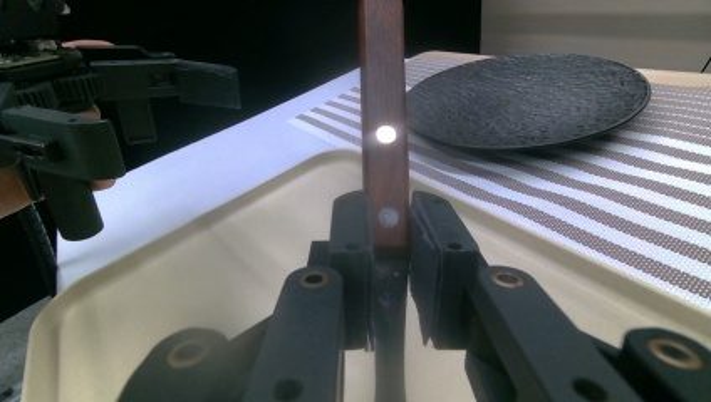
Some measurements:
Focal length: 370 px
<question>Tell me the distance from the viewpoint to the wooden-handled utensil at x=384, y=126. Roughly is fine.</question>
<answer>Maybe 9 cm.</answer>
<question>What is the distance between the camera and the spot at x=644, y=99? Roughly is fine.</question>
<answer>Roughly 27 cm.</answer>
<question>How much distance separates the camera from the spot at x=148, y=22? Roughly is fine.</question>
<answer>I'd estimate 64 cm.</answer>
<question>Measured from the camera, is the spot at x=673, y=260 farther than the spot at x=445, y=190?</question>
<answer>no</answer>
<question>Could you tell me how far apart the spot at x=644, y=99 and the wooden-handled utensil at x=384, y=126 really are? Roughly is fine.</question>
<answer>Just about 28 cm.</answer>
<question>So how far is the spot at x=547, y=46 from the spot at x=673, y=260? Roughly is fine.</question>
<answer>That's roughly 142 cm.</answer>
